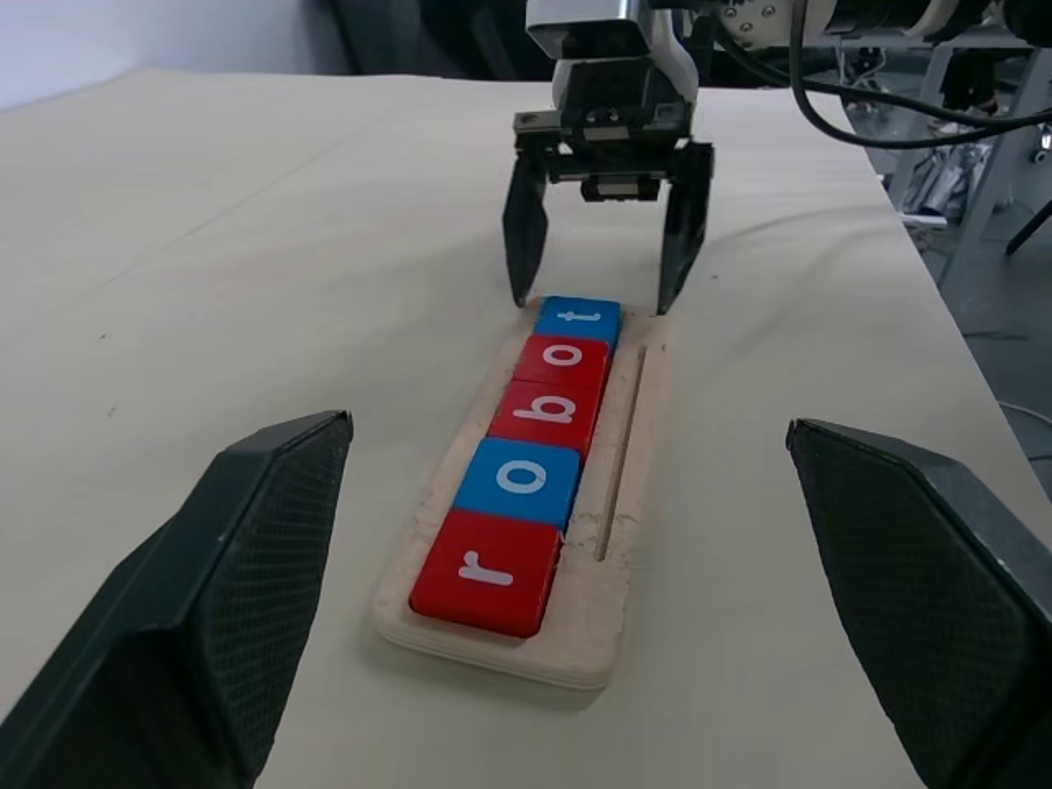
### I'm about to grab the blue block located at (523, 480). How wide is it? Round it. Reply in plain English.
I'd put it at 3 cm.

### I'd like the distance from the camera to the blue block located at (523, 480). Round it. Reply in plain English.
That's 17 cm.

